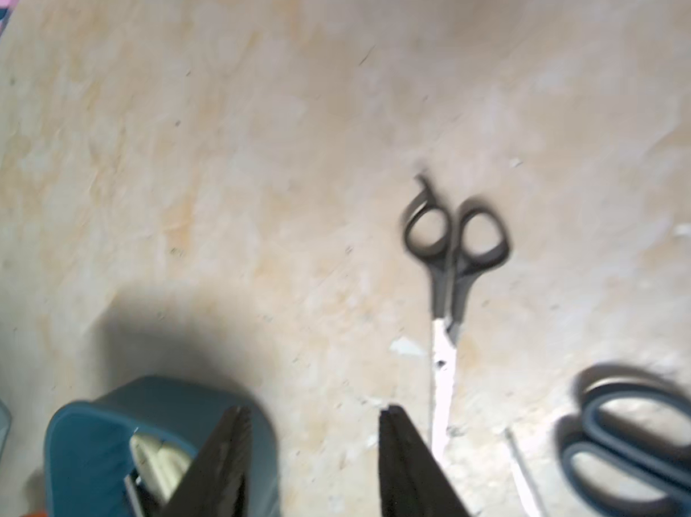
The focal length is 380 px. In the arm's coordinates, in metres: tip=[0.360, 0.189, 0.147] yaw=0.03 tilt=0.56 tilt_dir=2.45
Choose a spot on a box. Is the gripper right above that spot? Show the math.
Box: pixel (94, 443)
Going straight down, the gripper lands at: (405, 284)
Gap right in the image ≈ -0.216 m
Gap up in the image ≈ -0.132 m
Image right, in the arm's axes = (cos(yaw), sin(yaw)) = (cos(0.03), sin(0.03)) = (1.000, 0.030)
Image up, in the arm's axes = (-sin(yaw), cos(yaw)) = (-0.030, 1.000)
Move = gap right × image right + gap up × image up = -0.216 × (1.000, 0.030) + (-0.132) × (-0.030, 1.000) = (-0.212, -0.138) m
Goal = tip + move = (0.360, 0.189) + (-0.212, -0.138) = (0.148, 0.051) m
Length of the move = √((-0.212)² + (-0.138)²) = 0.253 m
Lined up (within 0.02 m)? 0.253 ≥ 0.02, so no
